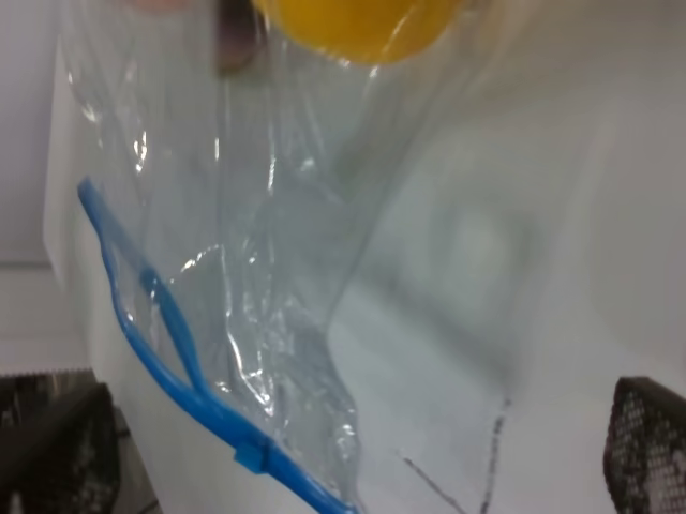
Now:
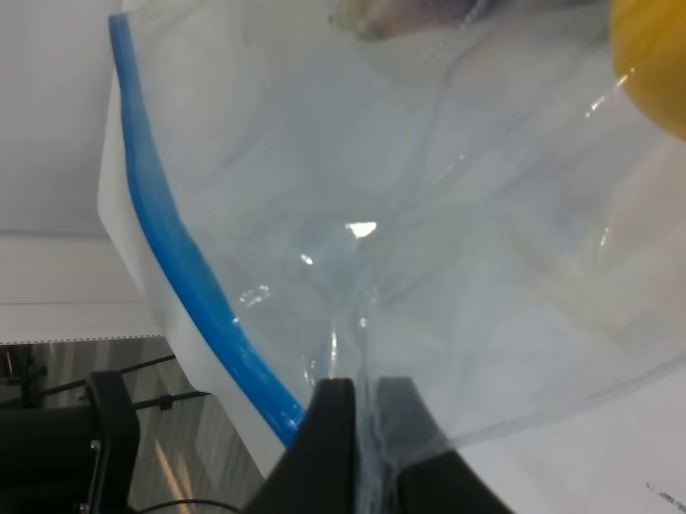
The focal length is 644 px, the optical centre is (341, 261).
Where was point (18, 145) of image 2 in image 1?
out of view
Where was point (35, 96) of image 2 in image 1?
out of view
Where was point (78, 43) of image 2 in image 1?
[15, 80]
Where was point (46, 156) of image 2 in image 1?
out of view
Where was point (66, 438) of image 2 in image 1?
on the gripper
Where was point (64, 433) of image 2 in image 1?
on the gripper
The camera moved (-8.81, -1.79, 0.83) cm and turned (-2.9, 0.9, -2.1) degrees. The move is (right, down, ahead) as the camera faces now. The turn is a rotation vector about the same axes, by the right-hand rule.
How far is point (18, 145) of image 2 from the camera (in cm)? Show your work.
In image 1: out of view, so can't triangulate
Estimated depth ≈ 77.6 cm
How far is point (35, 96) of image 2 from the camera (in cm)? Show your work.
In image 1: out of view, so can't triangulate
Estimated depth ≈ 75.0 cm
